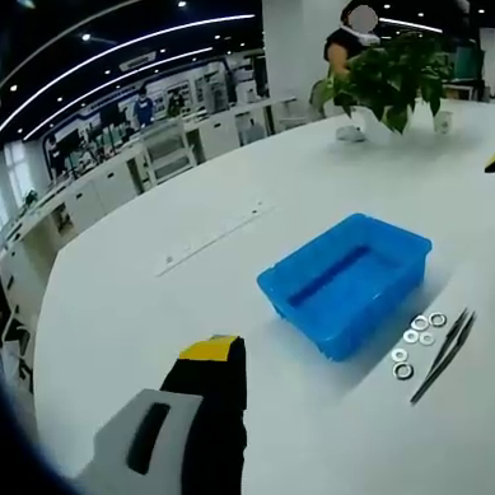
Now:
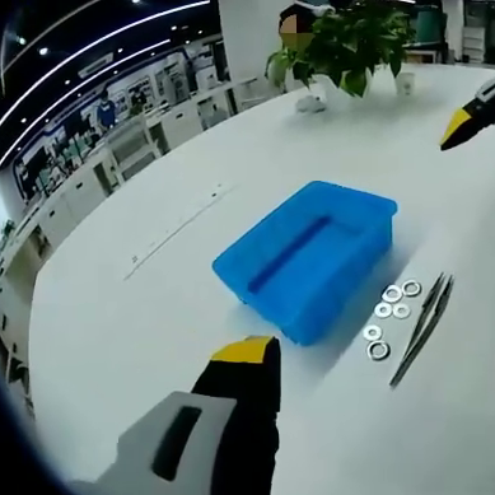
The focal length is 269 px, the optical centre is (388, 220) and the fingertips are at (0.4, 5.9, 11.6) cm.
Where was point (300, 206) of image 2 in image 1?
[343, 235]
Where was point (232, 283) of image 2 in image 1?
[274, 297]
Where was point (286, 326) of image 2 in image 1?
[322, 342]
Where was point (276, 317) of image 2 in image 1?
[314, 333]
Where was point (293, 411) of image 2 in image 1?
[317, 419]
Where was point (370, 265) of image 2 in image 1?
[403, 295]
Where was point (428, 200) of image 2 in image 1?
[459, 239]
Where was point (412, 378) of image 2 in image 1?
[432, 398]
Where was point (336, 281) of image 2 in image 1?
[372, 307]
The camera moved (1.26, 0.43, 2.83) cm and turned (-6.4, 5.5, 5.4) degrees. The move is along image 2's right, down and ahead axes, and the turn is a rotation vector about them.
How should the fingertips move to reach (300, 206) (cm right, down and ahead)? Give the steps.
In image 1: (343, 235)
Lens distortion: too large to triangulate
Estimated depth ≈ 30.8 cm
Right of the camera ≈ -10.4 cm
Down from the camera ≈ -1.6 cm
Offset = (right, down, depth) − fingertips = (-10.4, -1.6, 30.8) − (0.4, 5.9, 11.6) = (-10.8, -7.5, 19.2) cm
Between the fingers? no
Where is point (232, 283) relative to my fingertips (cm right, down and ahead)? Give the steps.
In image 1: (274, 297)
Lens distortion: too large to triangulate
Estimated depth ≈ 20.2 cm
Right of the camera ≈ -13.7 cm
Down from the camera ≈ 5.5 cm
Offset = (right, down, depth) − fingertips = (-13.7, 5.5, 20.2) − (0.4, 5.9, 11.6) = (-14.1, -0.4, 8.6) cm
Between the fingers? no
